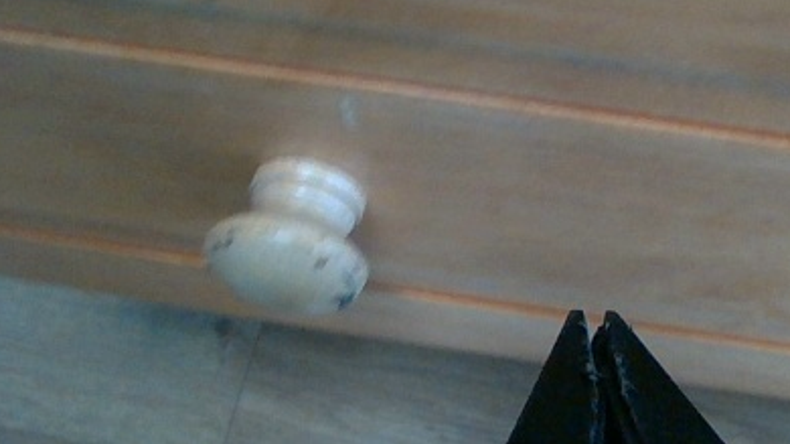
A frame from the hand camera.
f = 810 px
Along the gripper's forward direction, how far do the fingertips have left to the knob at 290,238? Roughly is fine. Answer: The knob at 290,238: 2 centimetres.
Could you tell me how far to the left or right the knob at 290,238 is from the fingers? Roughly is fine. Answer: Should be 4 centimetres to the left.
